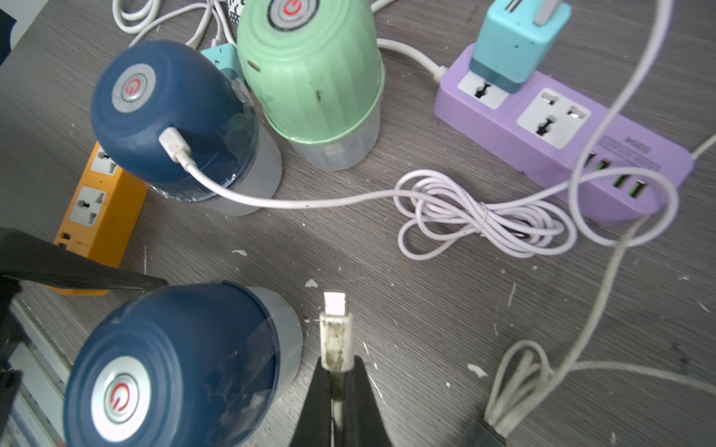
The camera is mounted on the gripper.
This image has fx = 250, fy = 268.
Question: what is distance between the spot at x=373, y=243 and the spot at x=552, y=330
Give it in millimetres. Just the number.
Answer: 134

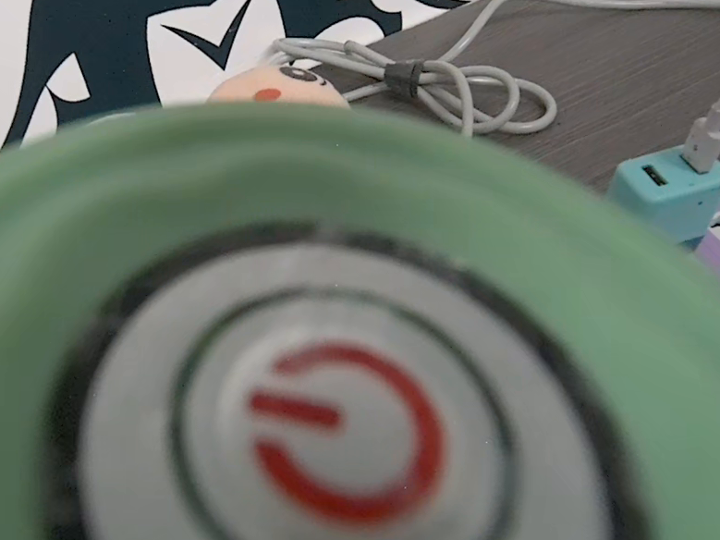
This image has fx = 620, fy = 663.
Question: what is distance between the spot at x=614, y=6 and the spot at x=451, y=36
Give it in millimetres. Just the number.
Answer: 134

